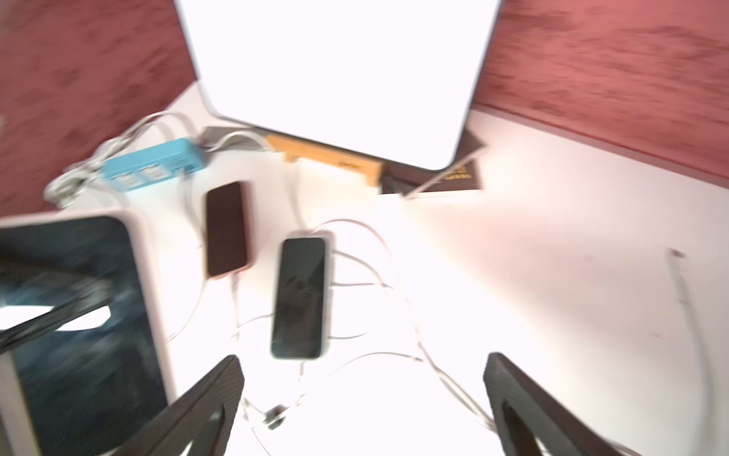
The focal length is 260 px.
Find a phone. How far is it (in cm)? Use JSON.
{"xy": [297, 339], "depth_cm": 32.3}
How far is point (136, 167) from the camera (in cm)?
43.6
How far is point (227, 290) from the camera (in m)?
0.373
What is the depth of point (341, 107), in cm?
35.0
